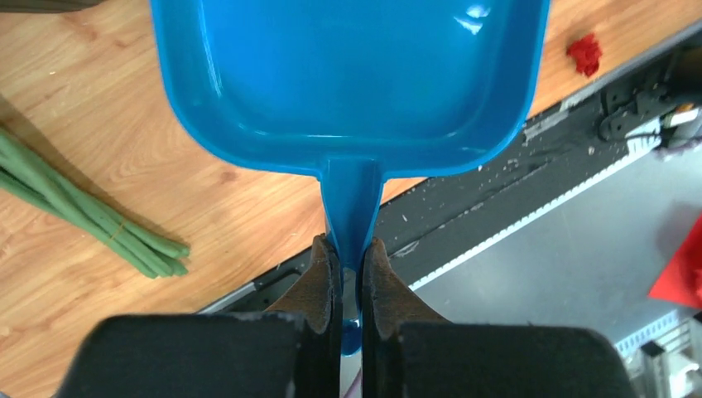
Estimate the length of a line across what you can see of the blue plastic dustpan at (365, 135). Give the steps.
Actual size: about 10.3 cm
Edges: (191, 135), (515, 135)
Size in pixels = 515 - 191 = 324 px
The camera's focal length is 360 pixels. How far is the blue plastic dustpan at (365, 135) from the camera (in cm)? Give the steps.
Distance = focal length * actual size / size in pixels = 360 * 10.3 / 324 = 11.4 cm
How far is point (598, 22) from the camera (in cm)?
38.7
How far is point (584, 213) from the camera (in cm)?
48.3
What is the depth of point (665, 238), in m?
0.54
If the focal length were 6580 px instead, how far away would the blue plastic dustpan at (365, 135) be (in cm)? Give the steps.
Distance = focal length * actual size / size in pixels = 6580 * 10.3 / 324 = 209.2 cm
